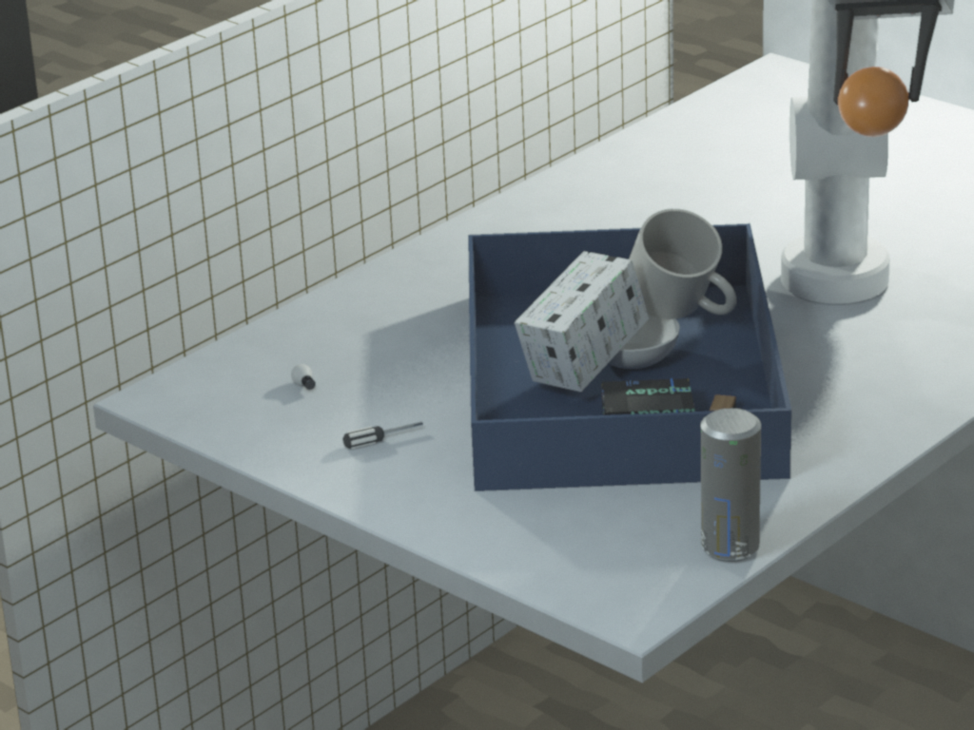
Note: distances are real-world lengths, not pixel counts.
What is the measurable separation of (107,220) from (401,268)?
324mm

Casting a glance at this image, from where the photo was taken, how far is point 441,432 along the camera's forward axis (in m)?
2.724

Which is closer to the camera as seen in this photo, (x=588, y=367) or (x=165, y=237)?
(x=588, y=367)

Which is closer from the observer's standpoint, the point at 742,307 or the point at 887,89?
the point at 887,89

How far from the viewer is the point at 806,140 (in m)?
2.849

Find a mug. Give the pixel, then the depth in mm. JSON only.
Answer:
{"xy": [679, 264], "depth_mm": 2866}

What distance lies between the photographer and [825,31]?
276.7 centimetres

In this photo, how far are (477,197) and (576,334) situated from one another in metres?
0.774

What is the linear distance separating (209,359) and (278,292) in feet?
1.188

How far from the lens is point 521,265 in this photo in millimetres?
2952

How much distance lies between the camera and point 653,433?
2.597 meters

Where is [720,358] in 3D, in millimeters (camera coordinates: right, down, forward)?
(238, -6, 2827)

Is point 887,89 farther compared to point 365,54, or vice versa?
point 365,54

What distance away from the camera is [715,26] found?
18.625ft

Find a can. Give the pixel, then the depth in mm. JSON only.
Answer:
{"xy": [730, 485], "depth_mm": 2457}

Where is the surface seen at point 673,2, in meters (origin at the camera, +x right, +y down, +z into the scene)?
(0.392, -0.760, 5.801)

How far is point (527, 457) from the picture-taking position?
2607 mm

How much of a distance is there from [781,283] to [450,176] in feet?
1.893

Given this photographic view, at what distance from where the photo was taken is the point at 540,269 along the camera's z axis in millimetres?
2955
